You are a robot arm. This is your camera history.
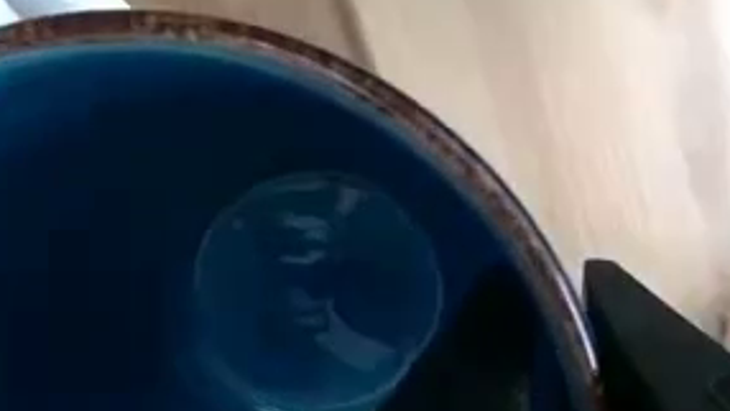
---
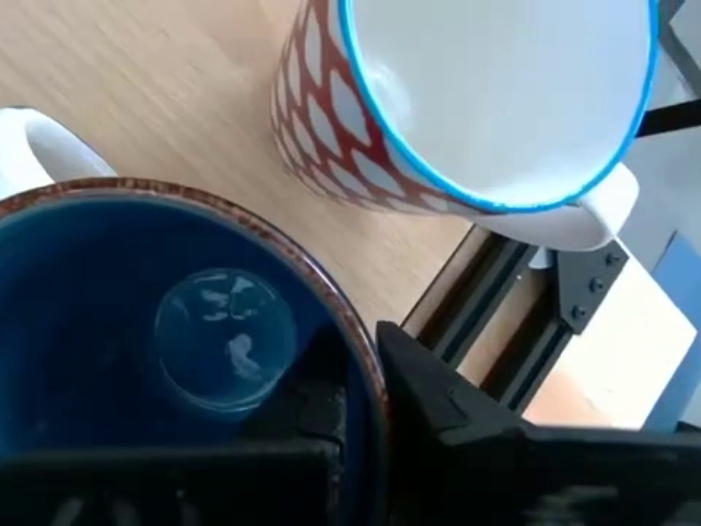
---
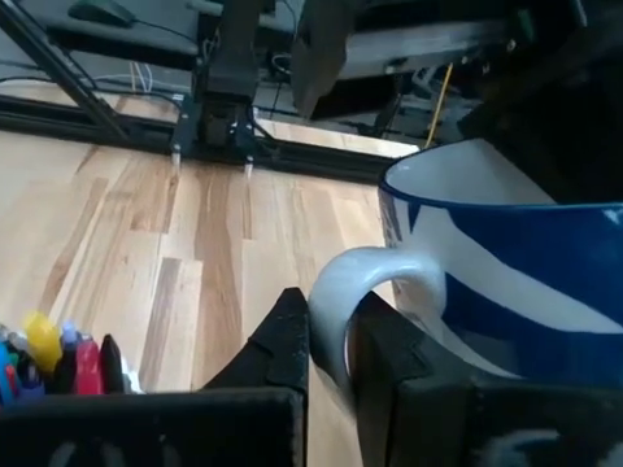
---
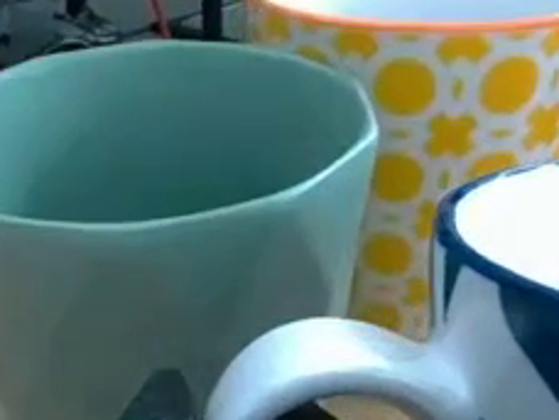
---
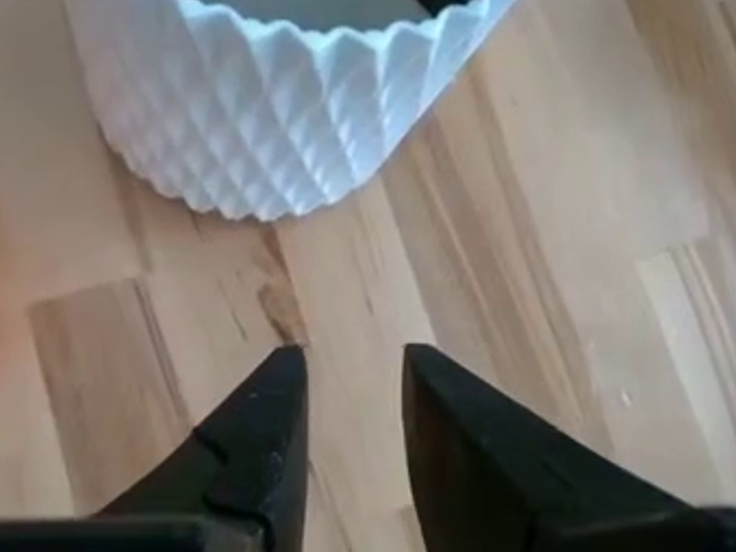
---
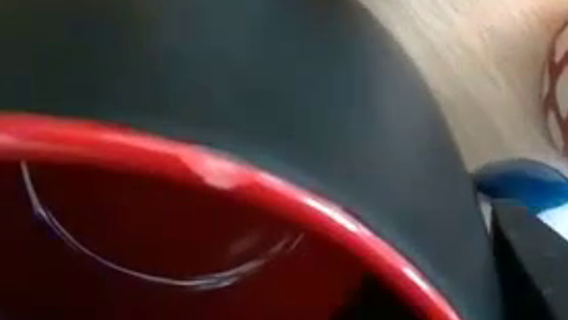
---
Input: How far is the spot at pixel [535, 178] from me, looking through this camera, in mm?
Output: About 182 millimetres.
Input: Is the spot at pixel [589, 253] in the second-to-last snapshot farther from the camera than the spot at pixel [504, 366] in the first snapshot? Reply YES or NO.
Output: YES.
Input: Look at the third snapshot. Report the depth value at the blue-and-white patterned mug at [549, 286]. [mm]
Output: About 95 millimetres.
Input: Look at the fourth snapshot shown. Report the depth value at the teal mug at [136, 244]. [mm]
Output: About 115 millimetres.
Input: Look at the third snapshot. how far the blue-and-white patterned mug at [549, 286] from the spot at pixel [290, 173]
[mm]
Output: About 567 millimetres.
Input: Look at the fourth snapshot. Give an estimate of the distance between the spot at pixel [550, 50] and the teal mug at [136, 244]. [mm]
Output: About 100 millimetres.
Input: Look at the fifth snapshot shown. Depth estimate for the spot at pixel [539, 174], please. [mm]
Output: About 283 millimetres.
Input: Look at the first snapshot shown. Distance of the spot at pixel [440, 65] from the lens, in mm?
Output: About 325 millimetres.
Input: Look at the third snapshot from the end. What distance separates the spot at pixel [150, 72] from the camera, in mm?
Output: About 184 millimetres.
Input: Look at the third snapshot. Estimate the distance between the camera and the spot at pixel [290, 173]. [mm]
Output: About 646 millimetres.
